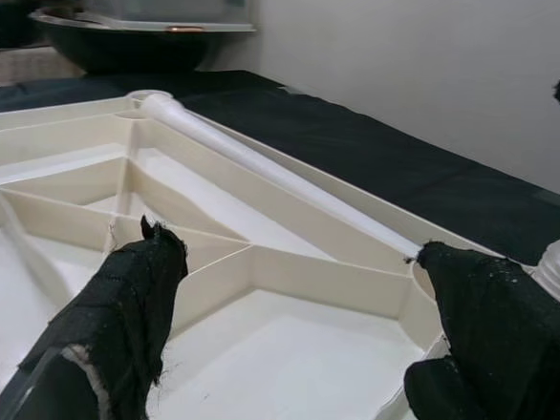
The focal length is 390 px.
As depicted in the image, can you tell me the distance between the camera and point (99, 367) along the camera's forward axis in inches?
2.42

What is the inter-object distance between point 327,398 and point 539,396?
0.486 feet

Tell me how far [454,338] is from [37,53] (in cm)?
105.0

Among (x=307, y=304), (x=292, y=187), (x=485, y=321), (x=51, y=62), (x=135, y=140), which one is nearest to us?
(x=485, y=321)

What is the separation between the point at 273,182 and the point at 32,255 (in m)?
0.173

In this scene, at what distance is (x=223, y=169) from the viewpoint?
1.145 feet

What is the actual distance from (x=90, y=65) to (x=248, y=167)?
561mm

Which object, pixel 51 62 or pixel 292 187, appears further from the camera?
pixel 51 62

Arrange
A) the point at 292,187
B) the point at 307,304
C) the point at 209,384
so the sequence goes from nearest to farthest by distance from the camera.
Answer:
the point at 209,384 < the point at 307,304 < the point at 292,187

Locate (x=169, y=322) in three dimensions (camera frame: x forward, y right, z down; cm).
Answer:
(9.2, -2.6, 2.6)

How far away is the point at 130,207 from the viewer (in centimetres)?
31.3

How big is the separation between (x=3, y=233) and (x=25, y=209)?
2.5cm

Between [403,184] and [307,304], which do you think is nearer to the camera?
[307,304]

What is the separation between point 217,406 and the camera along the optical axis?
0.190m

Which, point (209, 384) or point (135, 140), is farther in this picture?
point (135, 140)

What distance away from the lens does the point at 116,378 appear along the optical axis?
0.215 ft

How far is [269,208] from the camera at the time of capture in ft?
1.033

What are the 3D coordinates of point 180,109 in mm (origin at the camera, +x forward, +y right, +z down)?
(437, -111, -112)

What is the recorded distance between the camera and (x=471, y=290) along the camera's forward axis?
0.269 ft

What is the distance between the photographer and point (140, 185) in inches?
13.13

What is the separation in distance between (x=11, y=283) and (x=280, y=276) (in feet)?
0.526

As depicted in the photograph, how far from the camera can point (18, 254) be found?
0.836ft

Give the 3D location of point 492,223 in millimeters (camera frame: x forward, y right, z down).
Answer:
(370, 202, 13)
